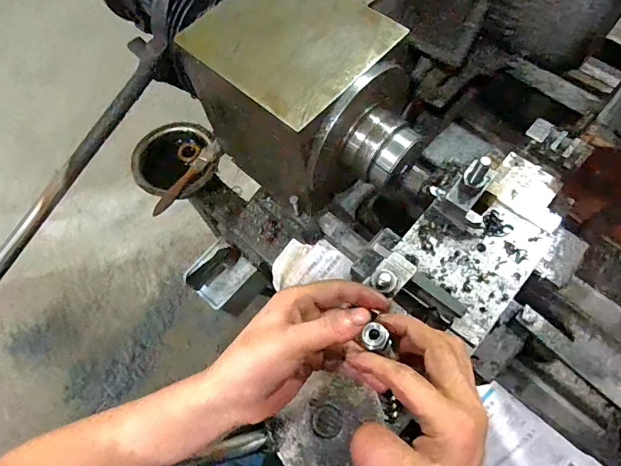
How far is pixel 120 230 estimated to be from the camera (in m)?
1.468

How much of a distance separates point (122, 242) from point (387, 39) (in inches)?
52.73

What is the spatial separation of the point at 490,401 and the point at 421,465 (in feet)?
1.016

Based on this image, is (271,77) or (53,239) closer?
(271,77)

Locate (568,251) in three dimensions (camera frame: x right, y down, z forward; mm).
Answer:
(281, 20, 436)

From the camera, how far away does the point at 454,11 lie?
0.514 meters

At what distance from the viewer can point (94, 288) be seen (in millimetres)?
1415

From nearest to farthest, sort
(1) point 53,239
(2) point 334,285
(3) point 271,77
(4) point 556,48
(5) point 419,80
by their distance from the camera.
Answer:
1. (2) point 334,285
2. (3) point 271,77
3. (4) point 556,48
4. (5) point 419,80
5. (1) point 53,239

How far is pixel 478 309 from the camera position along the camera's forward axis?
364 mm

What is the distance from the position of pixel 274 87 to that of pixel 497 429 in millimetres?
457

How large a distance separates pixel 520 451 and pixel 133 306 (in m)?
1.183

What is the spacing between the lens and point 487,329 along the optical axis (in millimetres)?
355

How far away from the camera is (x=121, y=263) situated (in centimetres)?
143.9

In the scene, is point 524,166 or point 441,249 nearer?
point 441,249

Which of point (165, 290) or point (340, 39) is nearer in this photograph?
point (340, 39)

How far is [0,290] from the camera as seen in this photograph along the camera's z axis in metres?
1.318

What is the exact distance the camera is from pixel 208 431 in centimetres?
27.8

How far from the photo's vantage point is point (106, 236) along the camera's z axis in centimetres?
145.9

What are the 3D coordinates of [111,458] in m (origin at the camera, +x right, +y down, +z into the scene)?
(-0.136, 0.154, 0.283)

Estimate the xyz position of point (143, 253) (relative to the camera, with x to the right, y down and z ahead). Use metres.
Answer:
(-0.604, 0.072, 1.471)

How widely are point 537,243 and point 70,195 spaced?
1.461 meters

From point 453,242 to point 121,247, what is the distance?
4.432ft

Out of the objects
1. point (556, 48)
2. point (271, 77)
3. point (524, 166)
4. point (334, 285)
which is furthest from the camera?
point (556, 48)
